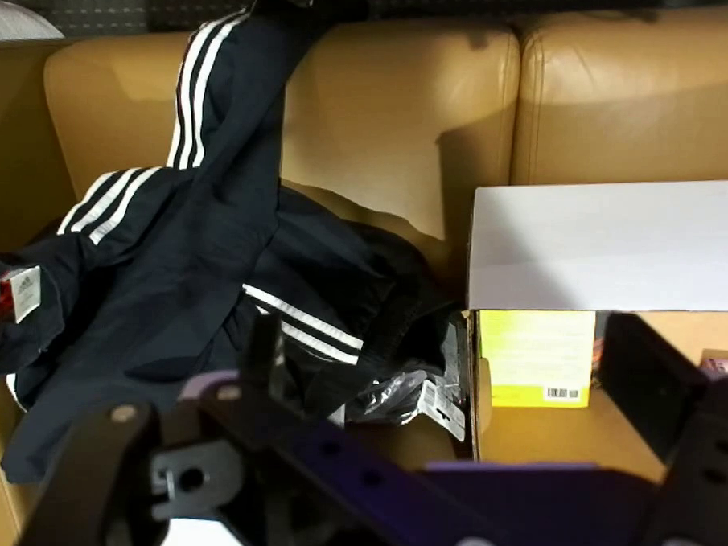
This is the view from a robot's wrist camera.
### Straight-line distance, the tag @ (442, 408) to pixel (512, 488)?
Approximately 28.9 in.

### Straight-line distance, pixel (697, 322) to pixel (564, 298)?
Approximately 14.5 in.

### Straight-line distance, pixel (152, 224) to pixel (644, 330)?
Approximately 21.3 in.

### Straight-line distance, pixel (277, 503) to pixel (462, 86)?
Approximately 26.7 in.

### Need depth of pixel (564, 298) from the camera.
Approximately 20.8 in.

